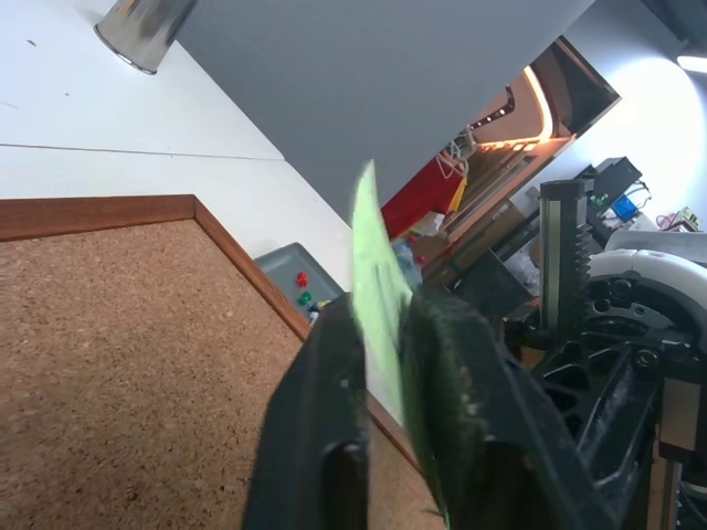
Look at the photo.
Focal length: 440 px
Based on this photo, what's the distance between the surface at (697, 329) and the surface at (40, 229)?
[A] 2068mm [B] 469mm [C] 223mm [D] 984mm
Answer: C
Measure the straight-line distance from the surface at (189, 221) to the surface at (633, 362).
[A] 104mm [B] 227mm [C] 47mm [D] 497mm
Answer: B
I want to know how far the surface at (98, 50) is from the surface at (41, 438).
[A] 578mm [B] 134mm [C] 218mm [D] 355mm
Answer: D
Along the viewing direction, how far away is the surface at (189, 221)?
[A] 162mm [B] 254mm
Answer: B
